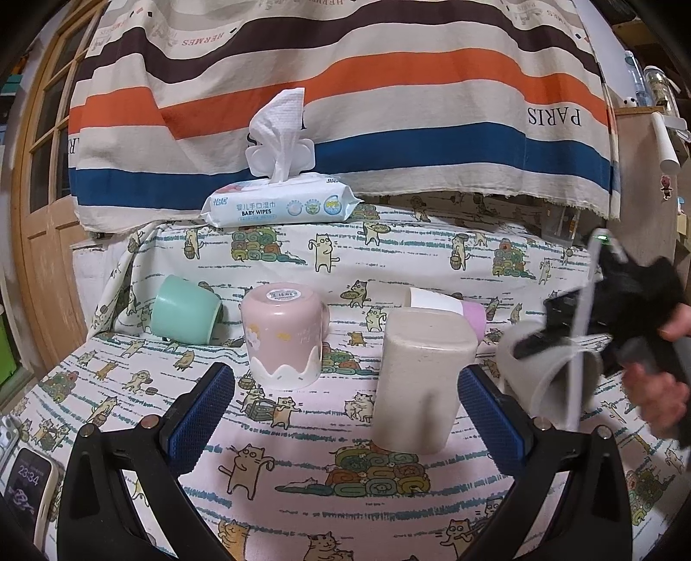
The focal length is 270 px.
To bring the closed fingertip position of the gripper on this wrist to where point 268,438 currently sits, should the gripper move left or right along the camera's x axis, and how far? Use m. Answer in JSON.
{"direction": "left", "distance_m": 0.062}

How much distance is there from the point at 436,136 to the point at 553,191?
0.238 meters

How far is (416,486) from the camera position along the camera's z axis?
0.148 m

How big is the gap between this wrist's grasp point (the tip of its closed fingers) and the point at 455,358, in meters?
0.072

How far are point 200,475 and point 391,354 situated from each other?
6.70 inches

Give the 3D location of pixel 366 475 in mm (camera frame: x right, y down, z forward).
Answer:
(17, 138, 160)

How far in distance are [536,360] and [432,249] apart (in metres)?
0.220

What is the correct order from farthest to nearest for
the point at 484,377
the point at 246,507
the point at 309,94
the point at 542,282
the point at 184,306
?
1. the point at 542,282
2. the point at 309,94
3. the point at 184,306
4. the point at 246,507
5. the point at 484,377

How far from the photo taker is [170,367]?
26.5 centimetres

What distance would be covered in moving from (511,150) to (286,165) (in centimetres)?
33.6

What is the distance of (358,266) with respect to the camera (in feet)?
1.160

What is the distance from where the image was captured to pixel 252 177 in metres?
0.388

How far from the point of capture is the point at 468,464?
0.160 m

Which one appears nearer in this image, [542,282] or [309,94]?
[309,94]

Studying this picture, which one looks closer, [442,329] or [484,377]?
[484,377]

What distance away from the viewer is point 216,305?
34.4 centimetres

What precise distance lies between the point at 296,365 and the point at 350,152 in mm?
325

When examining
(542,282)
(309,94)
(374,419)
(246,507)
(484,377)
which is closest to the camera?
(484,377)

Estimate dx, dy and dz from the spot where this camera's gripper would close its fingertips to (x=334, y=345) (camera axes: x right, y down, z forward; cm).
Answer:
(-1.2, 3.9, 20.7)

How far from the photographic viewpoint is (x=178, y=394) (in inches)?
8.80

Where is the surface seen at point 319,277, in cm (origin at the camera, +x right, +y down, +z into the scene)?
(-3.3, -1.5, 35.6)

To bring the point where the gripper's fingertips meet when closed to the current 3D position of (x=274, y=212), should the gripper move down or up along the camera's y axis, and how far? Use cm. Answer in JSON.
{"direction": "up", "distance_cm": 13.3}

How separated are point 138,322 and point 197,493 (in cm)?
32.1

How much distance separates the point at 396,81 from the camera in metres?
0.313

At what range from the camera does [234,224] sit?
12.99 inches

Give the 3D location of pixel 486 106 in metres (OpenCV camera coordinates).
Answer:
(0.207, -0.265, 0.278)
